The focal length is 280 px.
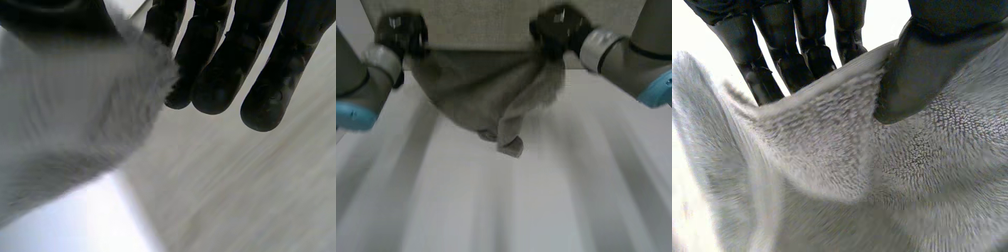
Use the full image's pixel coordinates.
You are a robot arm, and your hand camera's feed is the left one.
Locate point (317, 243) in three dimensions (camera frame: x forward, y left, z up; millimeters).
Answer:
(459, -251, -199)

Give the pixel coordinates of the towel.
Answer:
(58,127)

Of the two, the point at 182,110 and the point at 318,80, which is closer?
the point at 318,80

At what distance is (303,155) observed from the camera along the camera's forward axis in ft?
1.668

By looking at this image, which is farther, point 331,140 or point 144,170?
point 144,170

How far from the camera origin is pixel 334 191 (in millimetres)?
467

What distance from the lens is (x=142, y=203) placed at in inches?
26.33

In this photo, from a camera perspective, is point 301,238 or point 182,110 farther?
point 182,110

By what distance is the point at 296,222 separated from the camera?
0.484m

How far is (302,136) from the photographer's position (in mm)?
519

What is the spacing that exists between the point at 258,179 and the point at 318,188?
4.11 inches

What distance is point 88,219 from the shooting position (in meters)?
0.543

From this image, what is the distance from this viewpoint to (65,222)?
0.502m

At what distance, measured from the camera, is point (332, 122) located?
0.499 meters

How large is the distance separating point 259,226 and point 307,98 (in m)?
0.260

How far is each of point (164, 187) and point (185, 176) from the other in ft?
0.198

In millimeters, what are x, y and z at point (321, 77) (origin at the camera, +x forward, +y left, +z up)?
(531, -296, 94)

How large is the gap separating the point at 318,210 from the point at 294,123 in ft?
0.539
